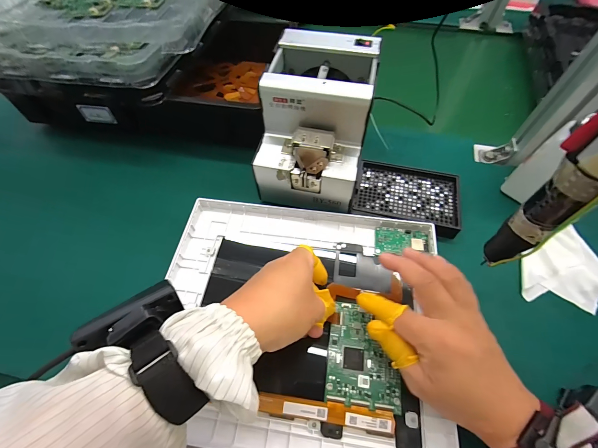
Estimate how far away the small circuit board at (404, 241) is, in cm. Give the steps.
Endpoints: (374, 240), (428, 240)
True size ~ 6.6 cm
Size in the image = 428 - 374 = 54 px
Focal length ~ 280 px
Depth = focal length * true size / size in the image = 280 * 6.6 / 54 = 34.2 cm
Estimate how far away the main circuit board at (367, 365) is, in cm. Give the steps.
Endpoints: (356, 305), (356, 405)
True size ~ 9.9 cm
Size in the image = 405 - 305 = 100 px
Depth = focal length * true size / size in the image = 280 * 9.9 / 100 = 27.7 cm
